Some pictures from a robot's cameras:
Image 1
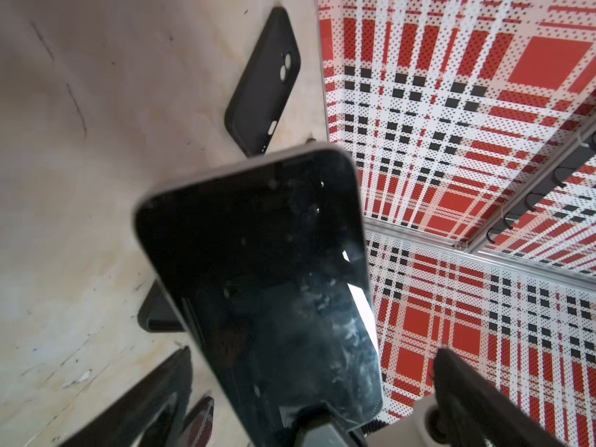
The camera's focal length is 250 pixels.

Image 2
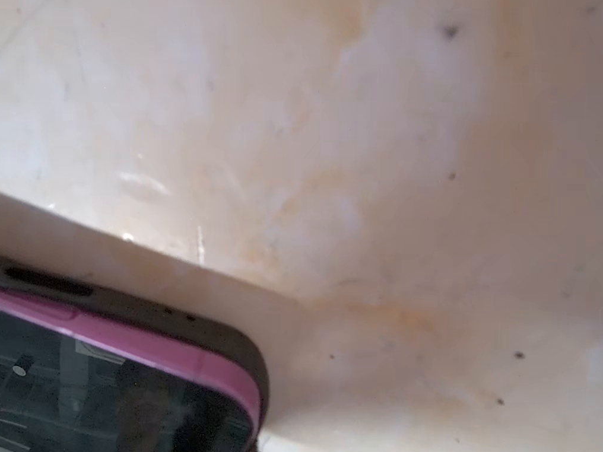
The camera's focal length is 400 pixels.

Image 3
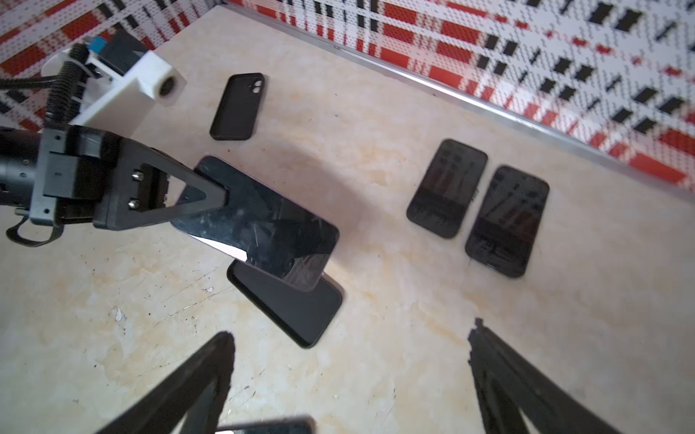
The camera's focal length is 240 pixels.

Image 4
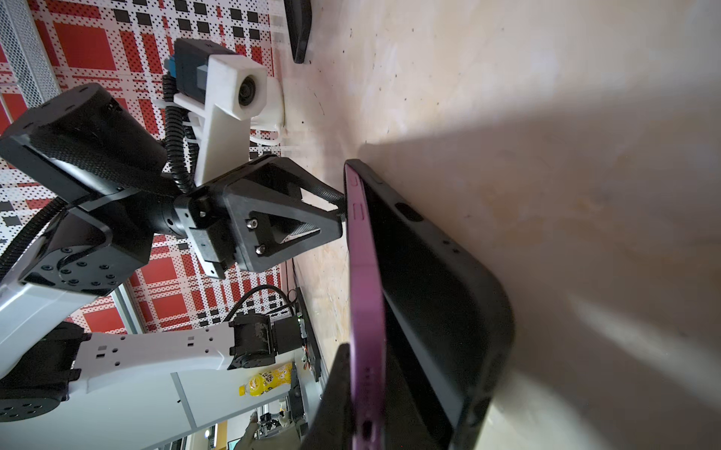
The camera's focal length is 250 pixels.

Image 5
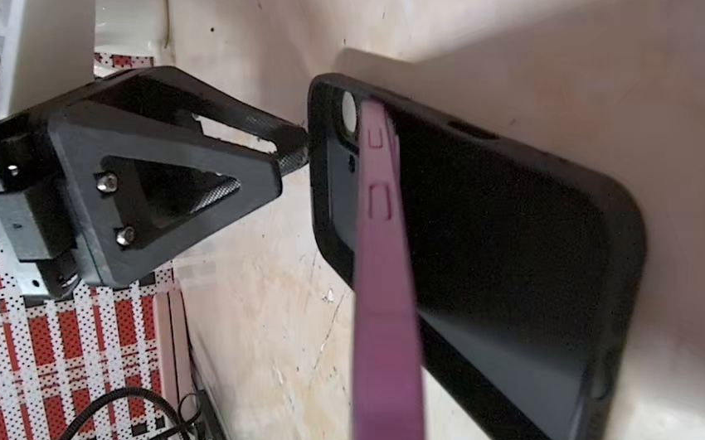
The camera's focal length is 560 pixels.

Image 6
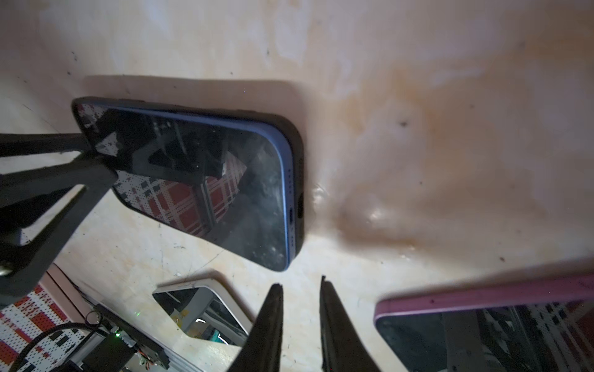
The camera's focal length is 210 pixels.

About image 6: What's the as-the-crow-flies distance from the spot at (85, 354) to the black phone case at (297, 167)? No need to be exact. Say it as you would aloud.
fifty-seven centimetres

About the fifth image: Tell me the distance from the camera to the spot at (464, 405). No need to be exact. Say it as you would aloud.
sixteen centimetres

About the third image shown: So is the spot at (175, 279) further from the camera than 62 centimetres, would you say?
nope

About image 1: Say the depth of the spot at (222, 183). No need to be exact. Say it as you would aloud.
seven centimetres

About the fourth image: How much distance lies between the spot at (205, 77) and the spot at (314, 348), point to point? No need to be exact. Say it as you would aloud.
forty-four centimetres

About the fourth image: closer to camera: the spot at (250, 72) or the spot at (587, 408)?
the spot at (587, 408)

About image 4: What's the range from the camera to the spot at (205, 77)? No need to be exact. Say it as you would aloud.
fifteen centimetres

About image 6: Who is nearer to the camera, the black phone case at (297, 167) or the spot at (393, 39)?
the spot at (393, 39)

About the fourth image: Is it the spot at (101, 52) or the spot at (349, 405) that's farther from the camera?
the spot at (101, 52)

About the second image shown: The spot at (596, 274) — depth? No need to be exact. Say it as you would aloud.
nine centimetres

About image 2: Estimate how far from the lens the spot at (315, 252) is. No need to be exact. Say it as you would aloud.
eight centimetres

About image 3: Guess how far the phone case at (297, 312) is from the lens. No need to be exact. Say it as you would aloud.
thirty centimetres

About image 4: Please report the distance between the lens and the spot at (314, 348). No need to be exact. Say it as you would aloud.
forty-seven centimetres

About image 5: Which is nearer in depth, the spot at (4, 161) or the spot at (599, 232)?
the spot at (599, 232)

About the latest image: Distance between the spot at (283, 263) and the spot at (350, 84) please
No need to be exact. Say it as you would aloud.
eight centimetres

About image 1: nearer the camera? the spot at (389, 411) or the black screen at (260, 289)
the black screen at (260, 289)

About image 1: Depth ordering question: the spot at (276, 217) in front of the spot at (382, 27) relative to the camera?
yep

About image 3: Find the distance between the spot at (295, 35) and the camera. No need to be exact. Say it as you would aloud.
fifty-seven centimetres

